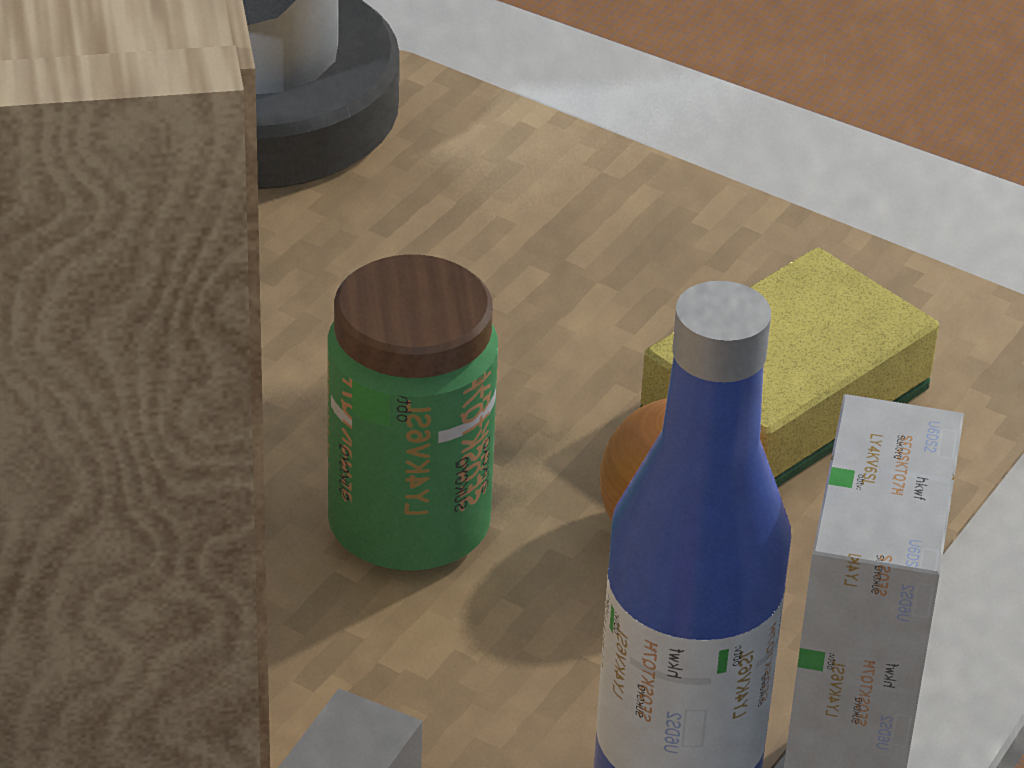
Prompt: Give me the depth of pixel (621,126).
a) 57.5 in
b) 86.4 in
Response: a

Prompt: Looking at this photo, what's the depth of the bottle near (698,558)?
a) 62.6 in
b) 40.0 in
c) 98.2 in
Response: b

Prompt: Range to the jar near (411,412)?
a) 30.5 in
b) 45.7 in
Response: b

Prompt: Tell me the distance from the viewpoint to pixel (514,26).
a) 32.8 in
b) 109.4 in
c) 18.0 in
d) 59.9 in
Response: d

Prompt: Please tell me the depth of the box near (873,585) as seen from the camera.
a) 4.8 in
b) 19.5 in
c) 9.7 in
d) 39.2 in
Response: d

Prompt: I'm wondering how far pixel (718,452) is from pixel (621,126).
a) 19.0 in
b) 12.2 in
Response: a

